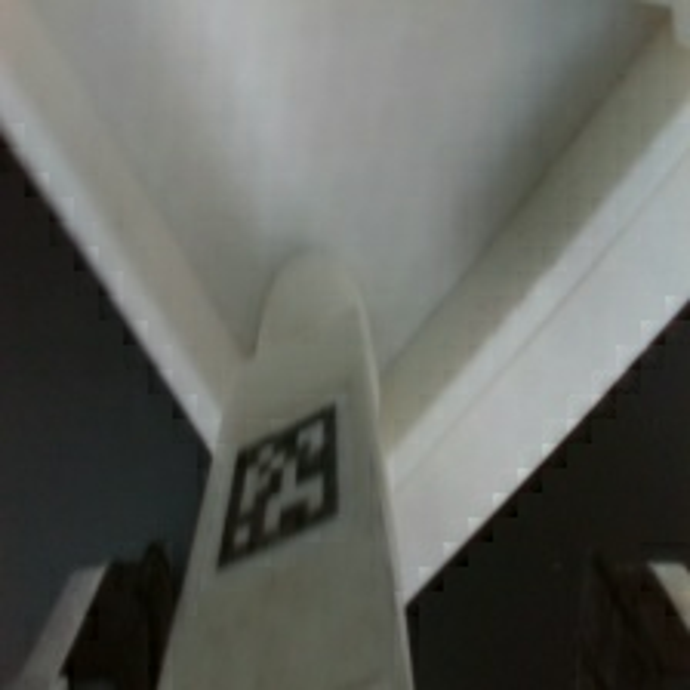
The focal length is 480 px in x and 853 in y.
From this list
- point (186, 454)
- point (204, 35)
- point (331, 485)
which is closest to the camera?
point (331, 485)

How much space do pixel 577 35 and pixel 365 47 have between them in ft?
0.192

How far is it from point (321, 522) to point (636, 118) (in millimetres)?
103

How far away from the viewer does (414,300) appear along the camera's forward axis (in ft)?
0.491

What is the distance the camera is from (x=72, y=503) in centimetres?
15.9

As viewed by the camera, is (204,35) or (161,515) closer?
(204,35)

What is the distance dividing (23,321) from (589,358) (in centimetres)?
16.0

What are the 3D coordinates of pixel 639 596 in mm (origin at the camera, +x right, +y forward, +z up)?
(44, 74, -22)

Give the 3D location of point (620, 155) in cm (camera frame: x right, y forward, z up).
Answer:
(6.8, 12.2, 2.6)

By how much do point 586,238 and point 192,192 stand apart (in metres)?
0.104

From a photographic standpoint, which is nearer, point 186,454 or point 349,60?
point 349,60

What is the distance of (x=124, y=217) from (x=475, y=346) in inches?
3.57

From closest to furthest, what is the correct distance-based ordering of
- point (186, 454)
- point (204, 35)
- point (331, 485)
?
point (331, 485) → point (204, 35) → point (186, 454)

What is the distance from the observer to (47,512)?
0.160 meters

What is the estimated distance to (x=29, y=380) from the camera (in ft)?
0.487

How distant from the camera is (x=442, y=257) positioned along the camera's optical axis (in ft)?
0.482

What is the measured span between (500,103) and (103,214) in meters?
0.104

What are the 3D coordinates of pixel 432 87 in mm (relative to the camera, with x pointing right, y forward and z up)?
(23, 135, 39)

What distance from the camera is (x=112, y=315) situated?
0.476 feet

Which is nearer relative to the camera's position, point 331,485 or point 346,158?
point 331,485

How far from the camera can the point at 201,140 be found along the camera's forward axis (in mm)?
134

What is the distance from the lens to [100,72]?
0.420 feet

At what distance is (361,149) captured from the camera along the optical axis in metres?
0.138
